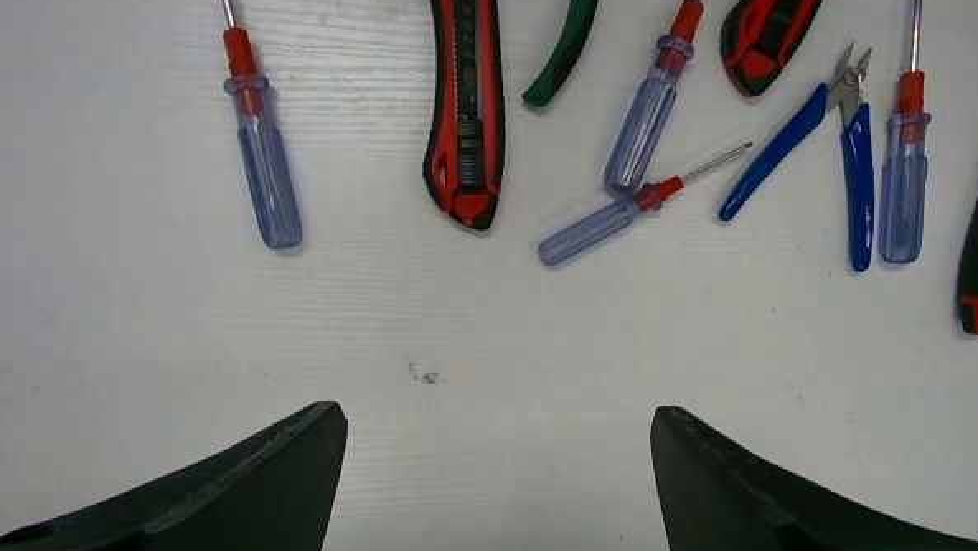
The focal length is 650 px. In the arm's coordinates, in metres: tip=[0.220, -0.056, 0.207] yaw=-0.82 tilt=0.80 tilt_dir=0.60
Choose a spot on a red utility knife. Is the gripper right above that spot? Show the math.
Red utility knife: at (464, 86)
Going straight down, the gripper lands at: (453, 341)
Gap right in the picture ≈ 0.005 m
Gap up in the picture ≈ 0.125 m
Picture right, in the arm's axes = (cos(yaw), sin(yaw)) = (cos(-0.82), sin(-0.82)) = (0.682, -0.731)
Picture up, in the arm's axes = (-sin(yaw), cos(yaw)) = (0.731, 0.682)
Move = gap right × picture right + gap up × picture up = 0.005 × (0.682, -0.731) + 0.125 × (0.731, 0.682) = (0.095, 0.082) m
Target = tip + move = (0.220, -0.056) + (0.095, 0.082) = (0.315, 0.026) m
Distance to move = √(0.095² + 0.082²) = 0.125 m
Lined up (within 0.02 m)? 0.125 ≥ 0.02, so no
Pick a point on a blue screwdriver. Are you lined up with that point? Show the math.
Blue screwdriver: at (261, 160)
Going straight down, the gripper lands at: (453, 341)
Gap right in the picture ≈ -0.091 m
Gap up in the picture ≈ 0.088 m
Picture right, in the arm's axes = (cos(yaw), sin(yaw)) = (cos(-0.82), sin(-0.82)) = (0.682, -0.731)
Picture up, in the arm's axes = (-sin(yaw), cos(yaw)) = (0.731, 0.682)
Move = gap right × picture right + gap up × picture up = -0.091 × (0.682, -0.731) + 0.088 × (0.731, 0.682) = (0.002, 0.127) m
Target = tip + move = (0.220, -0.056) + (0.002, 0.127) = (0.222, 0.071) m
Distance to move = √(0.002² + 0.127²) = 0.127 m
Lined up (within 0.02 m)? 0.127 ≥ 0.02, so no
